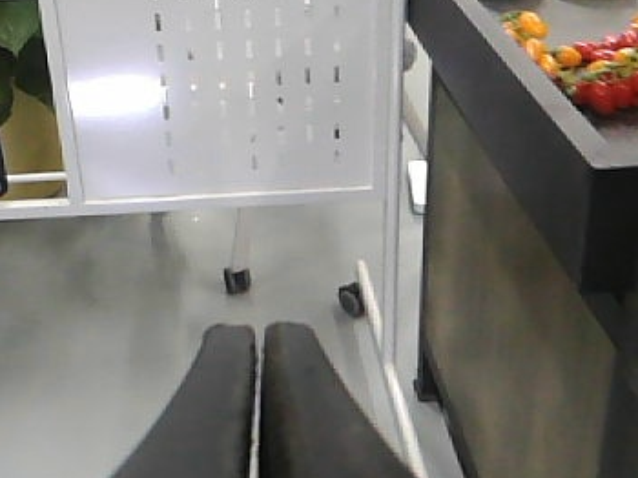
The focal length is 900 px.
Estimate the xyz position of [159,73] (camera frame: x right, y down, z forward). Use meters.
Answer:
(-0.213, -0.219, 1.178)

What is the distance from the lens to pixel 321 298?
176.9cm

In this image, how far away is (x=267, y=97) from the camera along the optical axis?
121.0 cm

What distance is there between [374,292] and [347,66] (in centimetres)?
65.1

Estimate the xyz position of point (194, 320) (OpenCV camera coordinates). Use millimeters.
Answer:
(-237, 154, 1712)

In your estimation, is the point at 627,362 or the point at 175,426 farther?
the point at 627,362

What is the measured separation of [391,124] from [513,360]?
1.233 feet

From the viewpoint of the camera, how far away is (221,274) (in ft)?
6.059

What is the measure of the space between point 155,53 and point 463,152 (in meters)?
0.417

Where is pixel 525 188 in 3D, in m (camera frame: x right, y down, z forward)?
(0.168, -0.042, 0.751)

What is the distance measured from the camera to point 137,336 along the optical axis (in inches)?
65.65

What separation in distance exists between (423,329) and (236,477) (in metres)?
1.364

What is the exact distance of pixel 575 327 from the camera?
819 millimetres

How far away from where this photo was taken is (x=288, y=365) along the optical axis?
10.4cm

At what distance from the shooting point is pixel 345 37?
1.175 metres

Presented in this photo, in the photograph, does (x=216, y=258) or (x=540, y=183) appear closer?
(x=540, y=183)

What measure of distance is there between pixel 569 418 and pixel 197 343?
0.908 meters

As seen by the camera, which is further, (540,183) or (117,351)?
(117,351)

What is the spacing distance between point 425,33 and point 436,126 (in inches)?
7.62

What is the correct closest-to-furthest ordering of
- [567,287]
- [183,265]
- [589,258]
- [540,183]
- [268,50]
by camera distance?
[589,258]
[540,183]
[567,287]
[268,50]
[183,265]

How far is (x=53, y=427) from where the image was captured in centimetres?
146.0

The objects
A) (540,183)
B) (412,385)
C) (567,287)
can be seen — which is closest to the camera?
(540,183)

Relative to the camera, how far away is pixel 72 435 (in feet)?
4.750
